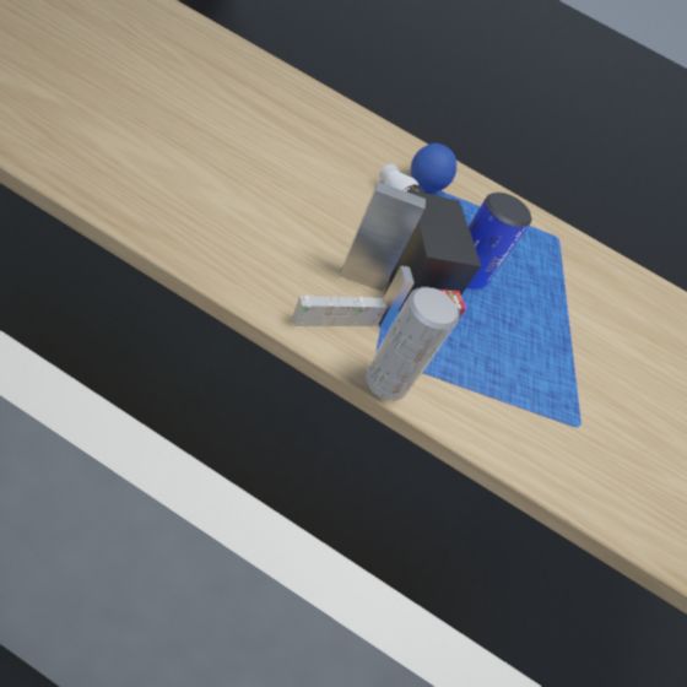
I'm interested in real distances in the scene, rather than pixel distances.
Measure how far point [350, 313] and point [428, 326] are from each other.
about 0.149 m
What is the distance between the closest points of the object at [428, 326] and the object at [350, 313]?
about 0.055 m
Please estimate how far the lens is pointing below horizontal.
about 48 degrees
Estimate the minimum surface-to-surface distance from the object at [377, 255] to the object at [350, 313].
about 0.050 m
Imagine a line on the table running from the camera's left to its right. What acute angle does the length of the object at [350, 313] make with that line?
about 14 degrees
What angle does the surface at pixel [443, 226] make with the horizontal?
about 0 degrees
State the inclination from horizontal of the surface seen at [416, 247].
about 90 degrees
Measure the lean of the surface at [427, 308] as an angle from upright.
about 90 degrees
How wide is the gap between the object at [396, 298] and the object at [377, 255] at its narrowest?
about 0.040 m
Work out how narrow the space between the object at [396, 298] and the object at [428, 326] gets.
about 0.052 m
